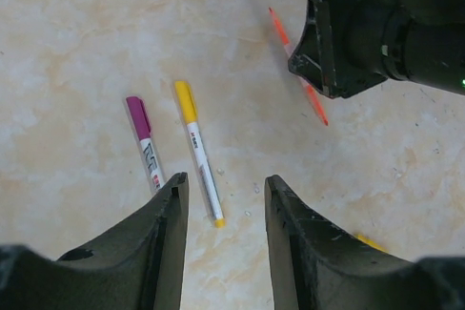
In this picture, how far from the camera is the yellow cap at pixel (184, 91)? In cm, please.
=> 35.4 cm
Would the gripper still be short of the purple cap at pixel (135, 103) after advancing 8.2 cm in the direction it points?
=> yes
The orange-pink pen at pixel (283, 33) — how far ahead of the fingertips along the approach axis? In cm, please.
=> 25.6 cm
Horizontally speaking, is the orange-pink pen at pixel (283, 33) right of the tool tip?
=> yes
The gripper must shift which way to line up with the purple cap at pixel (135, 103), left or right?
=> left
